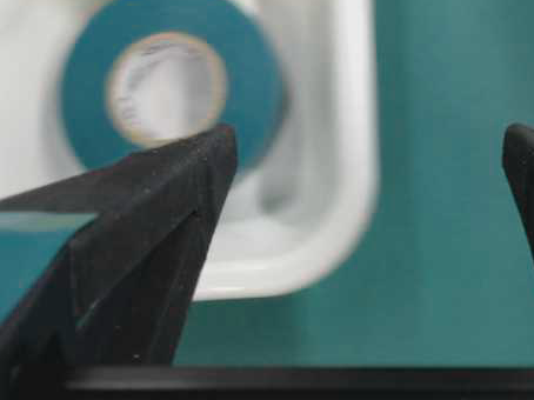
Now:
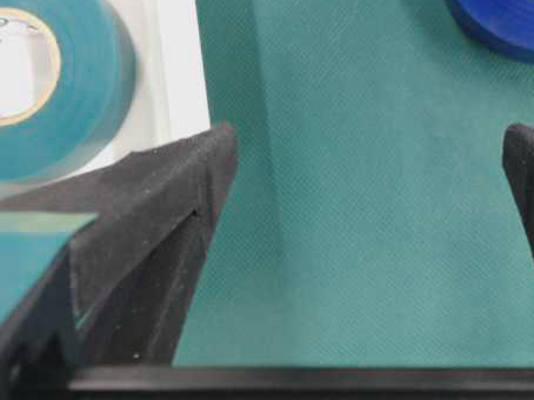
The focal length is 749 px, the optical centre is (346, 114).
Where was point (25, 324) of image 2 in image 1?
on the gripper
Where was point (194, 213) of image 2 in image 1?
on the gripper
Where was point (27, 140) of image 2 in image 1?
hidden
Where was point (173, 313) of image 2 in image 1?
on the gripper
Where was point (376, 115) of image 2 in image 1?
hidden
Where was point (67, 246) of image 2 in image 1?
on the gripper
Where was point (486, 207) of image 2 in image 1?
out of view
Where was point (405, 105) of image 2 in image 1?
out of view
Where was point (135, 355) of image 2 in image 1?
on the gripper
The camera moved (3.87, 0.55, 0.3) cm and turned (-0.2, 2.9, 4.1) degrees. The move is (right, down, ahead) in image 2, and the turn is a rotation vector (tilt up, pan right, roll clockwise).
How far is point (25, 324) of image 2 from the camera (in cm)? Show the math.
Match in image 1: it moves with the camera, so can't triangulate
Depth by eye ≈ 9.0 cm
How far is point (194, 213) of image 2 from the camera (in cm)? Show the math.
Match in image 1: it moves with the camera, so can't triangulate
Depth by eye ≈ 14.6 cm
